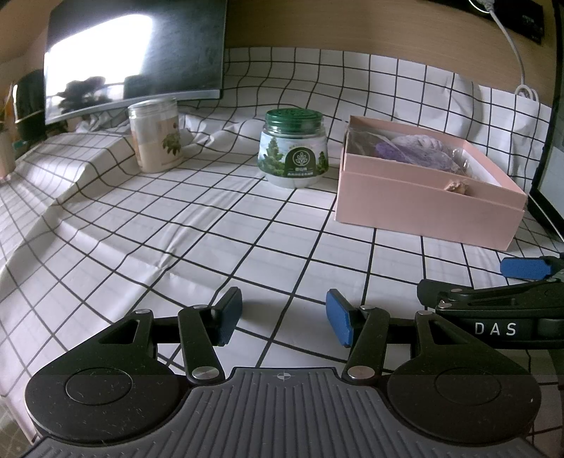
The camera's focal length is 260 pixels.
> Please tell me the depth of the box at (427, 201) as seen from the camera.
212 mm.
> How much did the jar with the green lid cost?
The photo can't tell me what the jar cost.
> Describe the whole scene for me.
A white cloth with a black grid pattern covers a flat surface, with a pink open box on the right and a green-lidded jar near the middle. A pale cup-like container and a dark screen are further back on the left. Black gripper parts fill the bottom of the view.
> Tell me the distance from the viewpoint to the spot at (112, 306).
161 mm.
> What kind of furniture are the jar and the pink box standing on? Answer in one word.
Table
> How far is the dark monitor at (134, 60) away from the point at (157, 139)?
247 mm.
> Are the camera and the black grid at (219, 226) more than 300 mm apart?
No.
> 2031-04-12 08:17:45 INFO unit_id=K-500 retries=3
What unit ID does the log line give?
It's K-500.
